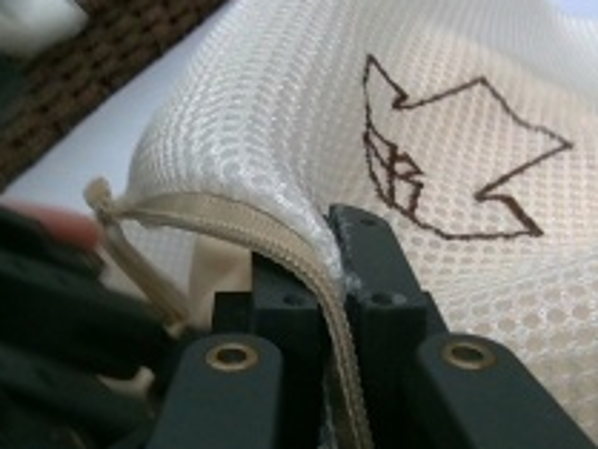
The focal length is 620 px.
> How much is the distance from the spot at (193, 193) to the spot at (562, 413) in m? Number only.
0.084
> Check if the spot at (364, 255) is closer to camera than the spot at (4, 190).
yes
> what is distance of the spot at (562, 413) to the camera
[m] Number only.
0.078
